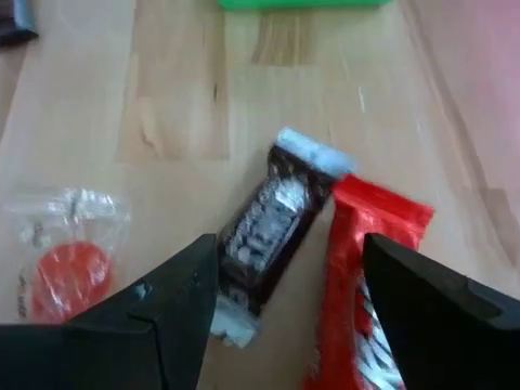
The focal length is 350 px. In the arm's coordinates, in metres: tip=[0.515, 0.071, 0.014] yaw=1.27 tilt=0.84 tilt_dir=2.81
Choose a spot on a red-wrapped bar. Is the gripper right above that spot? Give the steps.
Red-wrapped bar: pixel (365, 284)
Where the gripper would land: (296, 261)
Offset right in the image ≈ 0.019 m
Offset up in the image ≈ -0.010 m
Image right, in the arm's axes = (cos(yaw), sin(yaw)) = (cos(1.27), sin(1.27)) = (0.296, 0.955)
Image up, in the arm's axes = (-sin(yaw), cos(yaw)) = (-0.955, 0.296)
Move = offset right × image right + offset up × image up = 0.019 × (0.296, 0.955) + (-0.010) × (-0.955, 0.296) = (0.015, 0.015) m
New position = tip + move = (0.515, 0.071) + (0.015, 0.015) = (0.530, 0.086) m
Length of the move = √(0.015² + 0.015²) = 0.021 m
Lined up (within 0.02 m)? 0.021 ≥ 0.02, so no
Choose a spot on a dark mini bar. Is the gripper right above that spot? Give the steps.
Dark mini bar: pixel (268, 230)
Where the gripper would land: (296, 261)
Offset right in the image ≈ -0.010 m
Offset up in the image ≈ 0.009 m
Image right, in the arm's axes = (cos(yaw), sin(yaw)) = (cos(1.27), sin(1.27)) = (0.296, 0.955)
Image up, in the arm's axes = (-sin(yaw), cos(yaw)) = (-0.955, 0.296)
Move = offset right × image right + offset up × image up = -0.010 × (0.296, 0.955) + 0.009 × (-0.955, 0.296) = (-0.012, -0.007) m
New position = tip + move = (0.515, 0.071) + (-0.012, -0.007) = (0.503, 0.064) m
Length of the move = √((-0.012)² + (-0.007)²) = 0.014 m
Lined up (within 0.02 m)? 0.014 < 0.02, so yes
